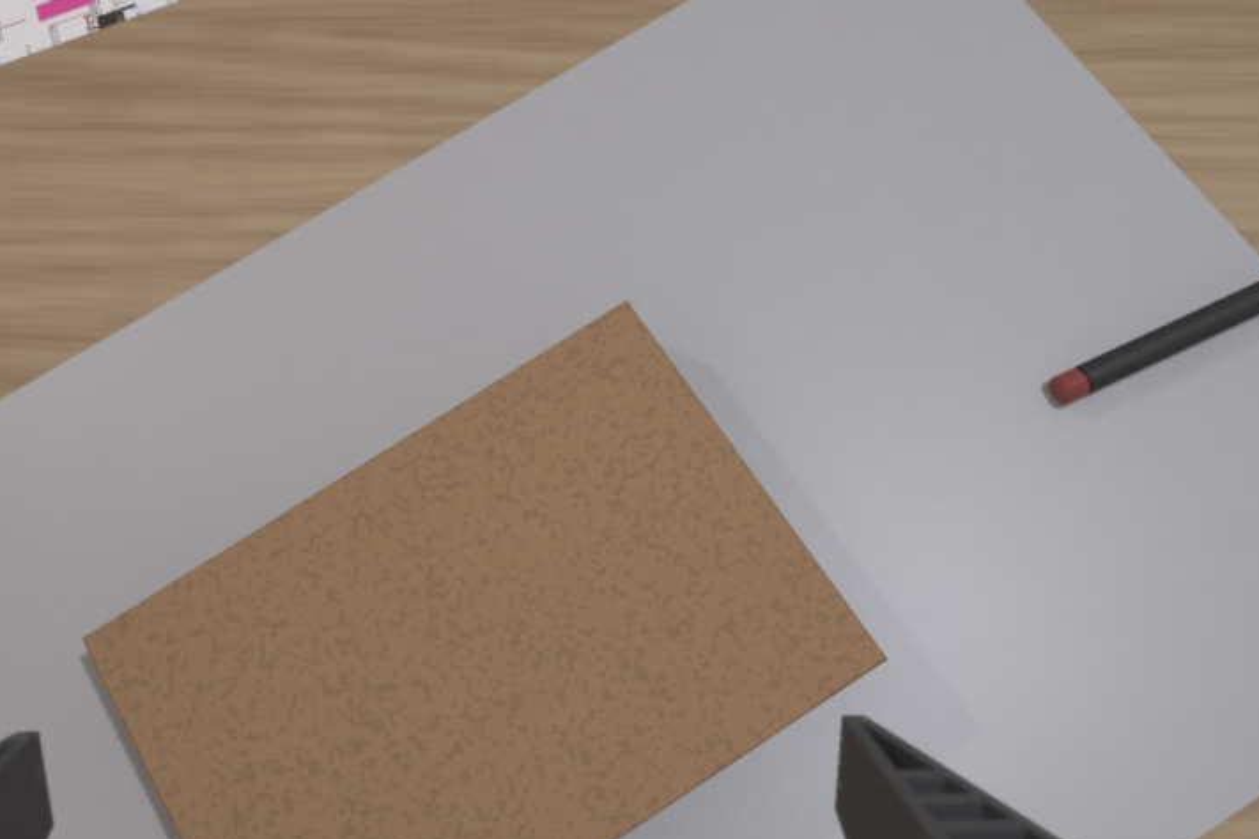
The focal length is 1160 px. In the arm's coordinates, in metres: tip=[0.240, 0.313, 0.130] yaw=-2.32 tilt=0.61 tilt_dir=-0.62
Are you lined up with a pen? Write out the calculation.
Pen: at (1162, 342)
Spot straight below the gripper: (537, 777)
Error right in the picture ≈ 0.186 m
Error up in the picture ≈ 0.120 m
Picture right, in the arm's axes = (cos(yaw), sin(yaw)) = (cos(-2.32), sin(-2.32)) = (-0.681, -0.732)
Picture up, in the arm's axes = (-sin(yaw), cos(yaw)) = (0.732, -0.681)
Move = error right * picture right + error up * picture up = 0.186 * (-0.681, -0.732) + 0.120 * (0.732, -0.681) = (-0.039, -0.218) m
New position = tip + move = (0.240, 0.313) + (-0.039, -0.218) = (0.201, 0.095) m
Distance to move = sqrt((-0.039)^2 + (-0.218)^2) = 0.221 m
Lined up (within 0.02 m)? 0.221 >= 0.02, so no
